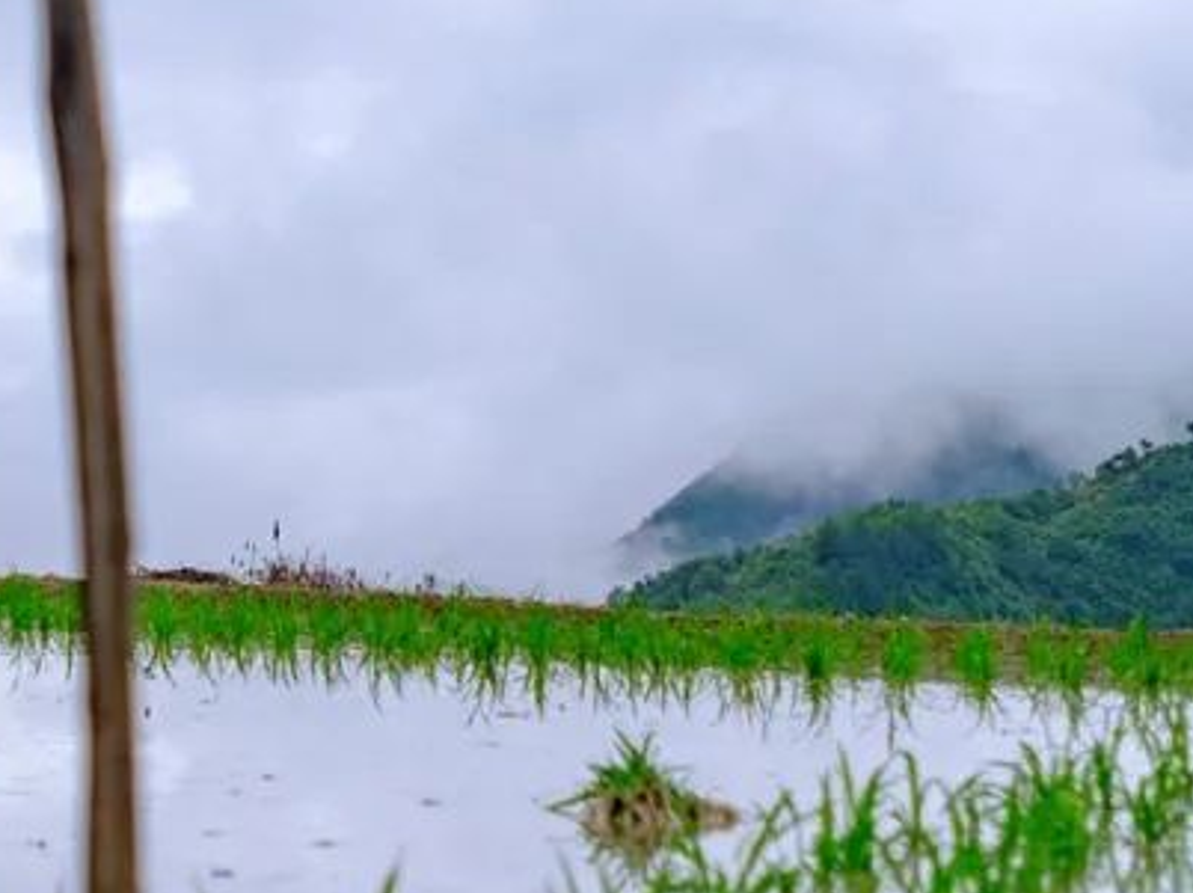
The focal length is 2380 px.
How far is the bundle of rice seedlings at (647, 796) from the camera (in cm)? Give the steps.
Endpoints: (618, 740), (733, 828)
Real span ~ 29.7 cm
Span in pixels = sqrt((733 - 618)**2 + (828 - 740)**2) = 145 px
Distance = focal length * real span / span in pixels = 2380 * 29.7 / 145 = 487.5 cm
